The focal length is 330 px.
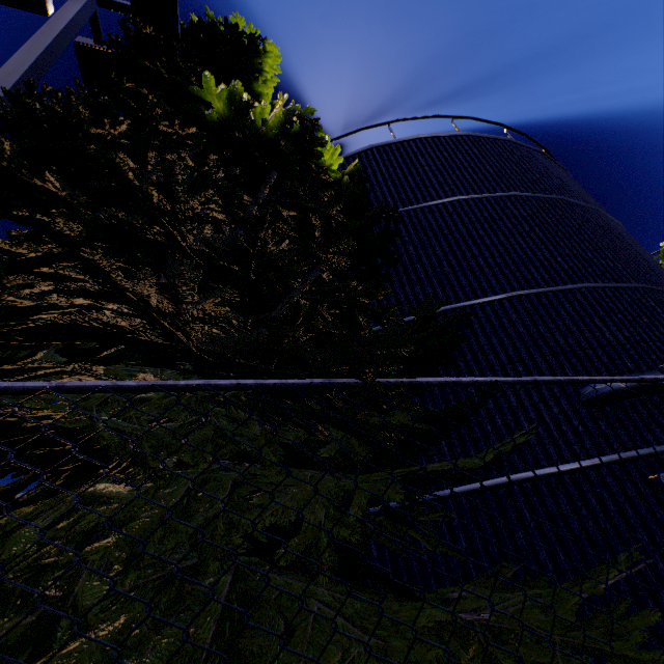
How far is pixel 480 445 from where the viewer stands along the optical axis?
5113mm

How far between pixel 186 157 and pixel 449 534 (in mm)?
5421

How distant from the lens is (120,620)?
180 centimetres

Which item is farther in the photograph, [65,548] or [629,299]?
[629,299]

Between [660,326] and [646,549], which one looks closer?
[646,549]

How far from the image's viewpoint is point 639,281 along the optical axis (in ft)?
23.4

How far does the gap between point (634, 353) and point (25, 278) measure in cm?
812

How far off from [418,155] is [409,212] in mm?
2457

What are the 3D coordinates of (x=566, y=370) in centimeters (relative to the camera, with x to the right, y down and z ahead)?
(391, 65, 552)

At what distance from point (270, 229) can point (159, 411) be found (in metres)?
1.54

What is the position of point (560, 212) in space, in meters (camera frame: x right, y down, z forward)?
(5.68, -2.98, 8.25)

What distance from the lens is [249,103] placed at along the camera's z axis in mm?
2486

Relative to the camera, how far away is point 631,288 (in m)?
6.87

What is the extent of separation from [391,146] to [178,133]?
8915mm

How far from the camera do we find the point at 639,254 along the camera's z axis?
820cm

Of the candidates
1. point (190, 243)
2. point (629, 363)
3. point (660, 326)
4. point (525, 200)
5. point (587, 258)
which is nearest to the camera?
point (190, 243)

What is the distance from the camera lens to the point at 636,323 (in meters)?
6.24

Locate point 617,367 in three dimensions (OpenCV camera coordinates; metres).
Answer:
(4.81, 0.60, 5.59)

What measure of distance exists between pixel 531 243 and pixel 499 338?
2.81m

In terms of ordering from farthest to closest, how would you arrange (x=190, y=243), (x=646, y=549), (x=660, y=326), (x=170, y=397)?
(x=660, y=326) → (x=646, y=549) → (x=170, y=397) → (x=190, y=243)

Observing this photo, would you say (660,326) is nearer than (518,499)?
No

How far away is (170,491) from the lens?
88.4 inches

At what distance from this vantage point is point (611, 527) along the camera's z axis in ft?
14.2
